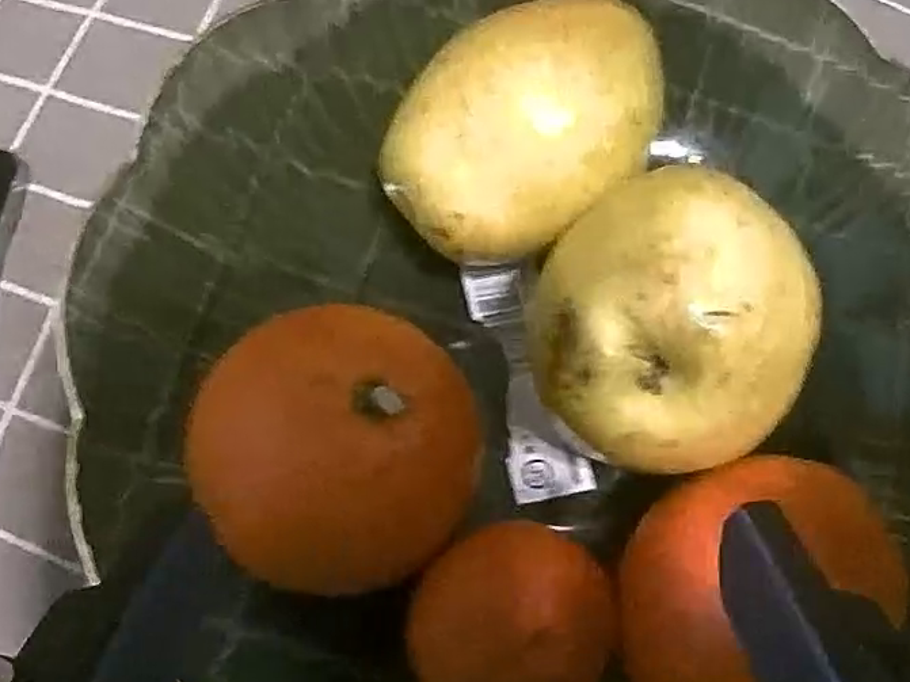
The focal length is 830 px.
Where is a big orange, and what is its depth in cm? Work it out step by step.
Position in the image: (335, 435)
Opposite edges: (185, 449), (480, 449)
Apparent size = 480 - 185 = 295 px
Actual size ~ 5.9 cm
Distance = focal length * actual size / apparent size = 830 * 5.9 / 295 = 16.6 cm
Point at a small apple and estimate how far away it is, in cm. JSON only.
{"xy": [674, 307], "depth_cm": 15.1}
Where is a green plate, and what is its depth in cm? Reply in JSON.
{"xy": [246, 209], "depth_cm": 21.3}
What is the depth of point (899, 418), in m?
0.206
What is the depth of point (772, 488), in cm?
16.0
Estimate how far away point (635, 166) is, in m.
0.198
